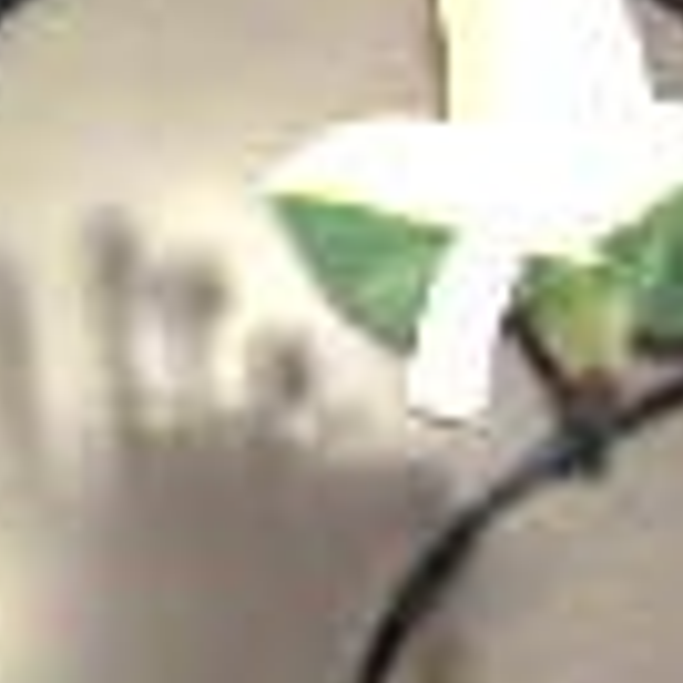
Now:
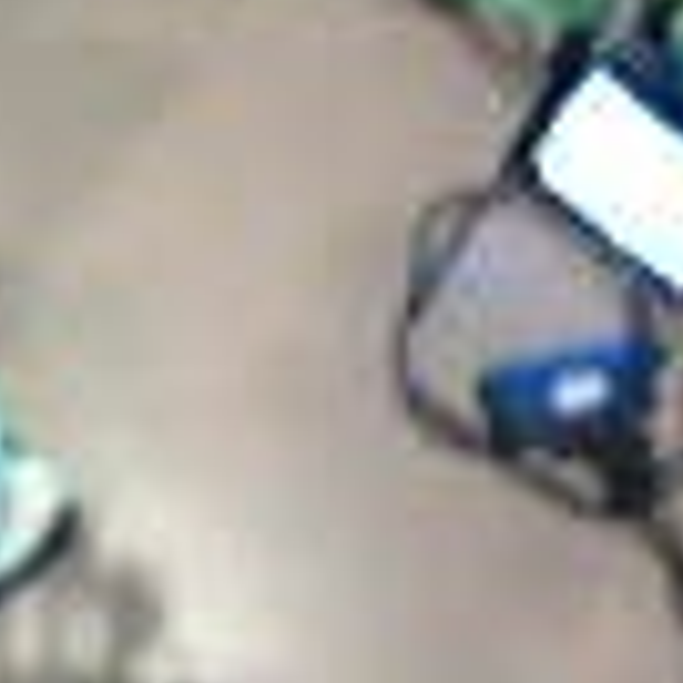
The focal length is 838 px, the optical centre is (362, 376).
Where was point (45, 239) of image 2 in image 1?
out of view
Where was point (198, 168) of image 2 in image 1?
out of view
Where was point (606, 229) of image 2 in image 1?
out of view
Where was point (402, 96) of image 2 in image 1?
out of view
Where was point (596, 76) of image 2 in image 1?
out of view
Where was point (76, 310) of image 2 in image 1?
out of view
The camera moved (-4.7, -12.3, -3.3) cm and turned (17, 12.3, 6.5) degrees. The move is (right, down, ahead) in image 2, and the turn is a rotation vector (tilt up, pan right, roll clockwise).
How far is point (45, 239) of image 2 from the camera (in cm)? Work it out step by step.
Same point in image 1: out of view, so can't triangulate
Depth by eye: about 35.8 cm
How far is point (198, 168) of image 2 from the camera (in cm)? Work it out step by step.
Same point in image 1: out of view, so can't triangulate
Depth by eye: about 39.8 cm
